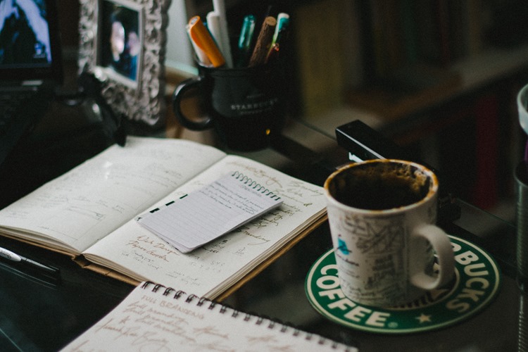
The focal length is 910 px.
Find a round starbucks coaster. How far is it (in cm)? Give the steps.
Position in the image: (417, 312)
Edges: (312, 305), (499, 285)
Size in pixels = √((499 − 312)² + (305 − 285)²) = 188 px
Actual size ≈ 14.2 cm
Depth = focal length × actual size ÷ size in pixels = 910 × 14.2 ÷ 188 = 68.7 cm
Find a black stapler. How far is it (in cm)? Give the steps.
Position in the image: (388, 149)
Edges: (341, 125), (460, 210)
Size in pixels = √((460 − 341)² + (210 − 125)²) = 146 px
Actual size ≈ 13.0 cm
Depth = focal length × actual size ÷ size in pixels = 910 × 13.0 ÷ 146 = 81.0 cm
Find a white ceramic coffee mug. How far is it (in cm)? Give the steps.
Position in the image: (386, 231)
Edges: (369, 160), (405, 303)
Size in pixels = √((405 − 369)² + (303 − 160)²) = 147 px
Actual size ≈ 10.8 cm
Depth = focal length × actual size ÷ size in pixels = 910 × 10.8 ÷ 147 = 66.9 cm
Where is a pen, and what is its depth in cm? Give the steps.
Position in the image: (205, 41)
Edges: (191, 18), (221, 65)
Size in pixels = √((221 − 191)² + (65 − 18)²) = 56 px
Actual size ≈ 5.5 cm
Depth = focal length × actual size ÷ size in pixels = 910 × 5.5 ÷ 56 = 89.4 cm
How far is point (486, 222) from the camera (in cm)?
77.2
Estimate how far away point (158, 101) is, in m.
0.99
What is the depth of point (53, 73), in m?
1.00
